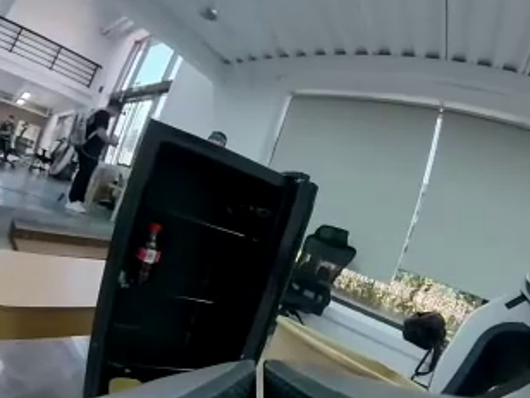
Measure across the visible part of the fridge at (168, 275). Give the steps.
Physical span ≈ 40.5 cm
Opposite edges: (109, 256), (278, 310)
Span in the image = sqrt((278 - 109)^2 + (310 - 256)^2) = 177 px
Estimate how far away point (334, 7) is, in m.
1.820
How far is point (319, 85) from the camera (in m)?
2.665
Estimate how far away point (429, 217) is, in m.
2.166
